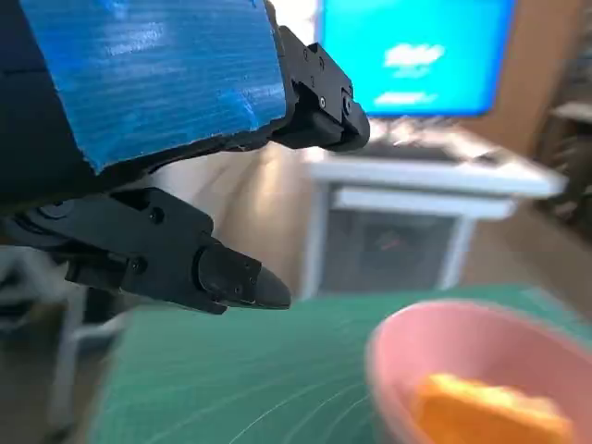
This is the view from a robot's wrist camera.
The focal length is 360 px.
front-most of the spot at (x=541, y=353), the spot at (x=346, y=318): the spot at (x=541, y=353)
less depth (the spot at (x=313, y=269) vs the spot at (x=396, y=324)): the spot at (x=396, y=324)
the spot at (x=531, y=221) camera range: 281 cm
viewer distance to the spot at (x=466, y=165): 103 cm
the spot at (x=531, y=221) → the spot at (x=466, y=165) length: 225 cm
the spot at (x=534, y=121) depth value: 281 cm
